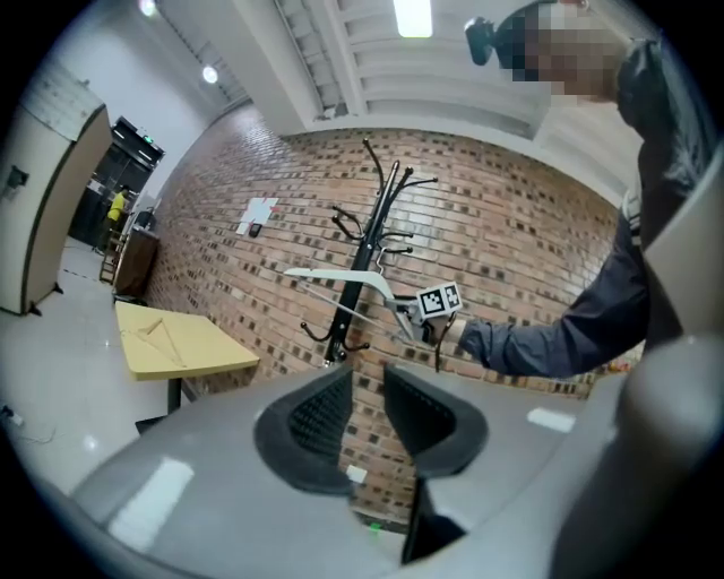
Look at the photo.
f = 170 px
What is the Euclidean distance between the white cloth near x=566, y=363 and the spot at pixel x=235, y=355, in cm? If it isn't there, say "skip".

skip

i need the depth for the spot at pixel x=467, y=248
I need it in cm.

Depth: 68.8 centimeters.

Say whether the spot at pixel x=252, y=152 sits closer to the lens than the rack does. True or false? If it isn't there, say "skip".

False

